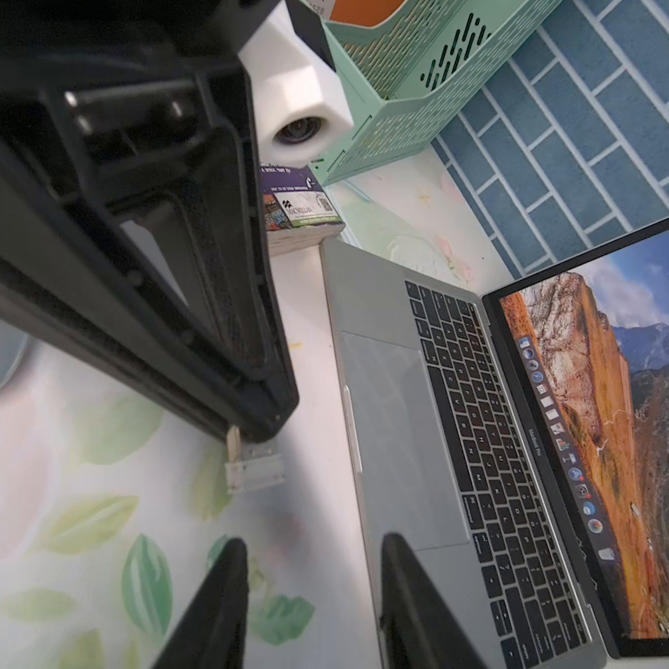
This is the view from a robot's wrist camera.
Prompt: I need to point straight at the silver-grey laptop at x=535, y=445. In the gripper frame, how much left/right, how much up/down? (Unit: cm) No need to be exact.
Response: To line the gripper up with the silver-grey laptop at x=535, y=445 in its own frame, it should move 22cm to the right and 19cm down.

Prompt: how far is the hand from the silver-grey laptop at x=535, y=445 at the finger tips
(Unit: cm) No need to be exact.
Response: The silver-grey laptop at x=535, y=445 is located 37cm from the end effector's fingertips.

